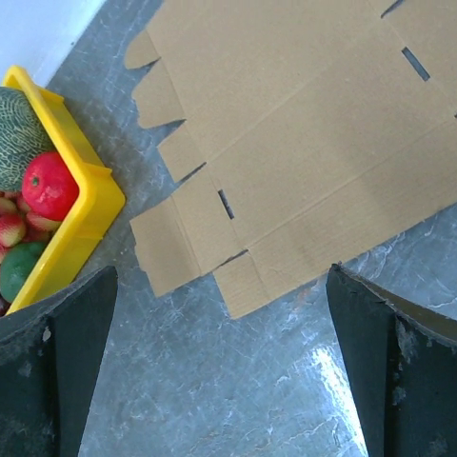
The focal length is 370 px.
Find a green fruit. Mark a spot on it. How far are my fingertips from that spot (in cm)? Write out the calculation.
Where the fingertips would meet: pixel (220, 274), depth ≈ 14.9 cm
Green fruit: pixel (19, 262), depth ≈ 41.6 cm
Forward = object depth - fingertip depth = 41.6 - 14.9 = 26.7 cm
Right of the fingertips ≈ -23.0 cm
Down from the fingertips ≈ 1.9 cm
Total distance = sqrt(forward^2 + right^2 + down^2) = sqrt(26.7^2 + (-23.0)^2 + 1.9^2) = 35.3 cm
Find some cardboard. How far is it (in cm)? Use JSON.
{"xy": [345, 119], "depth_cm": 27.4}
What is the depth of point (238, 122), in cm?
32.9
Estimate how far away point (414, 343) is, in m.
0.083
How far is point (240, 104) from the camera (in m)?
0.329
